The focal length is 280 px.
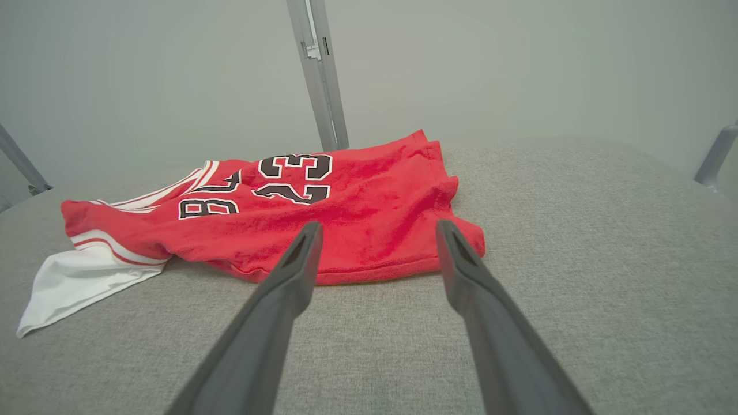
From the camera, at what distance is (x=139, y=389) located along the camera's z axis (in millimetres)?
169

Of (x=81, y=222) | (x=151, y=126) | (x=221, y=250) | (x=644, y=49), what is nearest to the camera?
(x=221, y=250)

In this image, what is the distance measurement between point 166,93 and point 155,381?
27.84 inches

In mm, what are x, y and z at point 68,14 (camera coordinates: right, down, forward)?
(-651, -416, 568)

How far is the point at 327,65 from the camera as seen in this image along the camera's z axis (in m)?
0.62

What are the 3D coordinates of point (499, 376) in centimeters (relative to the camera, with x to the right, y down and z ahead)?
(2.8, 3.6, 5.9)

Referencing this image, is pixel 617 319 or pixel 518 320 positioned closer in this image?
pixel 518 320

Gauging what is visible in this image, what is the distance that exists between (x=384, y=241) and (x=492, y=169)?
0.601 ft

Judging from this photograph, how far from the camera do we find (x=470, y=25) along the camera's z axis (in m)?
0.55

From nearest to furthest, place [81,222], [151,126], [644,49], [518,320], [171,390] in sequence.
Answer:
1. [518,320]
2. [171,390]
3. [81,222]
4. [644,49]
5. [151,126]

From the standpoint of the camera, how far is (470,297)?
0.08 metres

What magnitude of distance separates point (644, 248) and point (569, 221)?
54mm

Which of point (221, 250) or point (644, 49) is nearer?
point (221, 250)

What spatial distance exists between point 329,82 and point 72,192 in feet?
1.68

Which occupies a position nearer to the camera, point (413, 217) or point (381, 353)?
point (381, 353)

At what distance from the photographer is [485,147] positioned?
1.267 feet

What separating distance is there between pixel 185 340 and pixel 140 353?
1.27 inches

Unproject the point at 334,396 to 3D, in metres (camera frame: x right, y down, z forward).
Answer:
(-0.019, 0.108, 0.158)

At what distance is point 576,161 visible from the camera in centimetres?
33.4

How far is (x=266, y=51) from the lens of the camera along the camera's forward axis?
1.977 ft

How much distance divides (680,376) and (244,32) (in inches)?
30.14

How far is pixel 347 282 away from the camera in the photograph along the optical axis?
0.21 m

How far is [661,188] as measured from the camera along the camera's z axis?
277 millimetres
